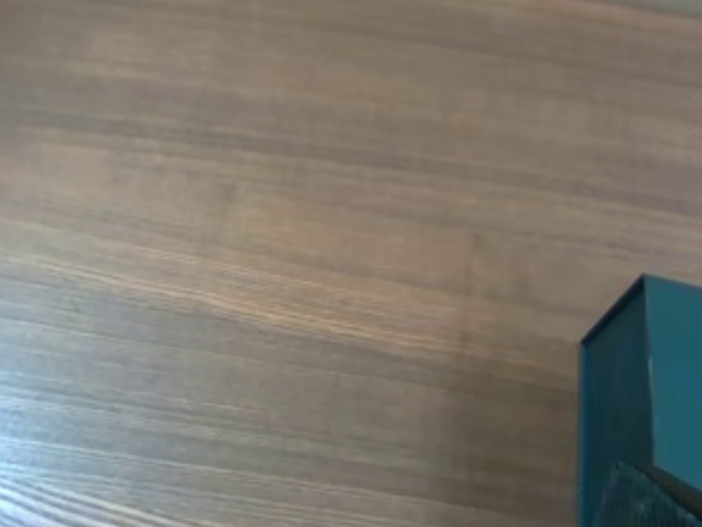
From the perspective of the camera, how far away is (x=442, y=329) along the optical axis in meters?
0.458

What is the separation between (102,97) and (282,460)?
0.296m

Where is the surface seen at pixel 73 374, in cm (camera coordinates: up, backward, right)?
(-6.4, -40.2, -15.8)

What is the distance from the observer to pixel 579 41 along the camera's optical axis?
630mm

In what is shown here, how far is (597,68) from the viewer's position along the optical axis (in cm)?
61.3

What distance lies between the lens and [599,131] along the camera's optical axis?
0.574m

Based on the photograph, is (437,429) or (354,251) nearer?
(437,429)

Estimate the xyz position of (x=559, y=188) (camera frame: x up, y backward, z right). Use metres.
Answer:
(0.054, -0.536, 0.145)

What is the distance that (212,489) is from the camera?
1.258 feet

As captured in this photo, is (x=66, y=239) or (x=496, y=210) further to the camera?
(x=496, y=210)

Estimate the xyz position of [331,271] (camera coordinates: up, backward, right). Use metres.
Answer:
(-0.005, -0.468, -0.013)

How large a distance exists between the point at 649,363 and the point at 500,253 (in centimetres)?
14.2

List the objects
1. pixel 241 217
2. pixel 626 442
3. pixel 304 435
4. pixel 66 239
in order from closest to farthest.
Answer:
pixel 626 442 → pixel 304 435 → pixel 66 239 → pixel 241 217

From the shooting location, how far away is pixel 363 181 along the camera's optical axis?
51.2 centimetres

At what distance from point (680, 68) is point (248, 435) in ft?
1.551

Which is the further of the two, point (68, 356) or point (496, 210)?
point (496, 210)

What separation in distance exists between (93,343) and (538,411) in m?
0.262

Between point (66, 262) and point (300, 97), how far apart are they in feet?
0.706

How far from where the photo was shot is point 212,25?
22.65 inches

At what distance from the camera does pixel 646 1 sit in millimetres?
668

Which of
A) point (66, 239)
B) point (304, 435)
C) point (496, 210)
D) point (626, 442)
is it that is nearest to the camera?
point (626, 442)

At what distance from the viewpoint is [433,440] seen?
1.375ft

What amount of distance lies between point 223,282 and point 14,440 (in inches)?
5.93
